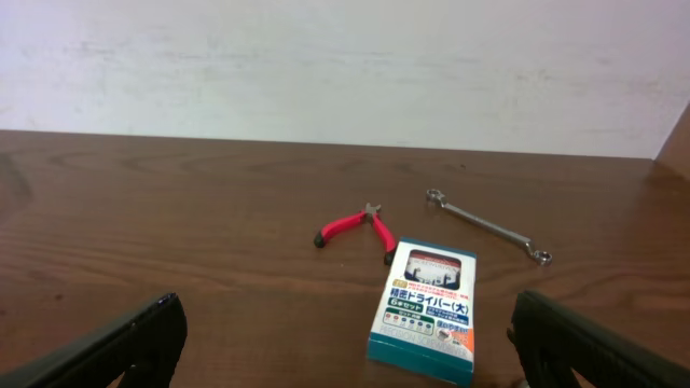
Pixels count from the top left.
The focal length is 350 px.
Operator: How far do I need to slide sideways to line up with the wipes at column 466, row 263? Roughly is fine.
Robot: The camera can't see the wipes from here.
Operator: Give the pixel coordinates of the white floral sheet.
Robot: I can't find the white floral sheet in this picture.
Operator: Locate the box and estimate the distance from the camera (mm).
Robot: column 425, row 307, 284 mm
